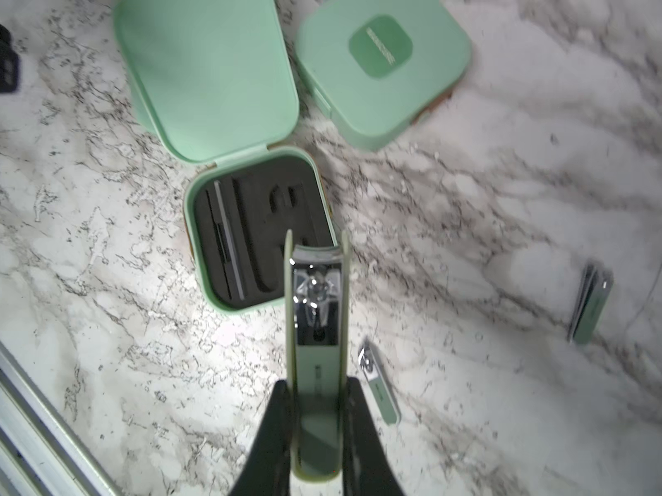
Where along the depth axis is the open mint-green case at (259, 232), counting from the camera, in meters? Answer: 0.213 m
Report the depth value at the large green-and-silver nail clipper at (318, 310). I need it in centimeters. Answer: 8.3 cm
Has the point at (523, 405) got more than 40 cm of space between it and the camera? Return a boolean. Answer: false
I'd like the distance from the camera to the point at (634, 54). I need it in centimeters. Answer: 23.4 cm
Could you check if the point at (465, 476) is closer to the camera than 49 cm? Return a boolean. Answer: true
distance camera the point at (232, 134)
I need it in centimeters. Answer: 20.0 cm
